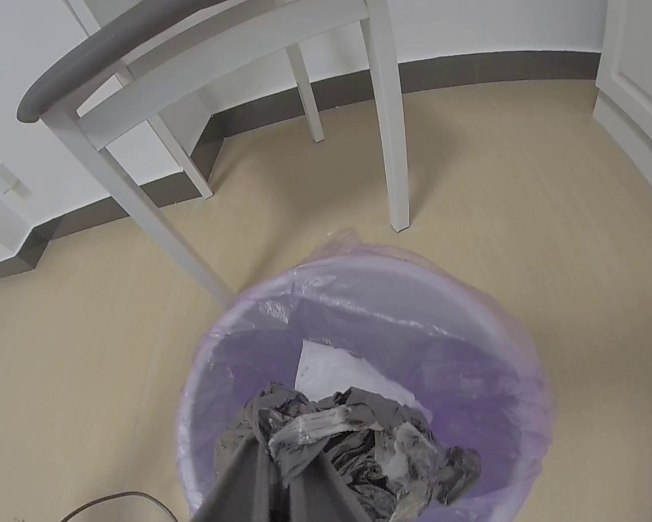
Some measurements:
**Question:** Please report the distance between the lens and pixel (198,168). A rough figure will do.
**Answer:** 68 centimeters

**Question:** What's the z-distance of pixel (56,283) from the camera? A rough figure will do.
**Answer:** 71 centimeters

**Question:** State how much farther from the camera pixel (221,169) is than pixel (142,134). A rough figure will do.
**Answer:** 22 centimeters

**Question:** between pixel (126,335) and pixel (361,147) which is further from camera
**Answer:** Pixel (361,147)

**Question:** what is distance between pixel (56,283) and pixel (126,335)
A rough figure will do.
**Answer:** 47 centimeters

